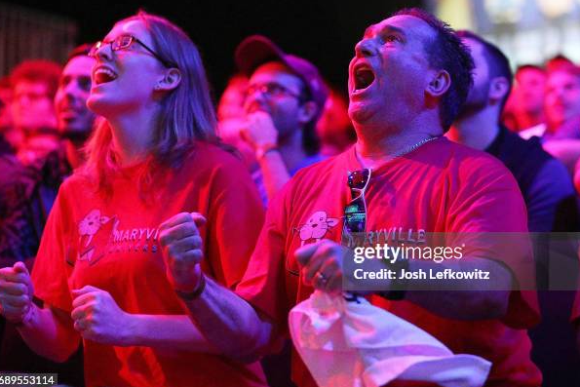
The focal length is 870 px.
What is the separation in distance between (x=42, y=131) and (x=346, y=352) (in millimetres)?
3324

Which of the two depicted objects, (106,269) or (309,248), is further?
(106,269)

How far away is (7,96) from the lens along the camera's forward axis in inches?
199

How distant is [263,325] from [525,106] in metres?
3.06

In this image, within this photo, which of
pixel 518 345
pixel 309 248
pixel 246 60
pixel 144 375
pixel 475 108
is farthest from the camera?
pixel 246 60

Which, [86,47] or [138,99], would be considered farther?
[86,47]

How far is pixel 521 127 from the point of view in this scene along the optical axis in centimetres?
480

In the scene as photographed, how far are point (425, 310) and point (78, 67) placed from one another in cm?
214

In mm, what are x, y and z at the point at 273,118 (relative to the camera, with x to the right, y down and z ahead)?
(-71, -323, 3721)

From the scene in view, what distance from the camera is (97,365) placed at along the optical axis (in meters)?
2.40

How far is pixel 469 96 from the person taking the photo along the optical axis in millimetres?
3217

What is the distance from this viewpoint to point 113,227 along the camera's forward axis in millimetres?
2429

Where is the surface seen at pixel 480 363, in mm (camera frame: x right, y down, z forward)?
(337, 301, 1536)

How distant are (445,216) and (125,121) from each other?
3.60 ft

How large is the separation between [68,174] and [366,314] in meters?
2.07

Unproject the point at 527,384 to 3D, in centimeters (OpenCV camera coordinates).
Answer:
(51, 41, 184)

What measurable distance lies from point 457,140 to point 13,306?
1.70 m

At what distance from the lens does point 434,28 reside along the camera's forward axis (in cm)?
218

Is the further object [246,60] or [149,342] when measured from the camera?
[246,60]

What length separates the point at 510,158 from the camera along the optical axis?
3.02m

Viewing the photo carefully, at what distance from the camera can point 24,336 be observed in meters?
2.43

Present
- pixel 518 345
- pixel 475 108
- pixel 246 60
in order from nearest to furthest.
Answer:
pixel 518 345 → pixel 475 108 → pixel 246 60

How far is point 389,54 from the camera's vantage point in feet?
6.96
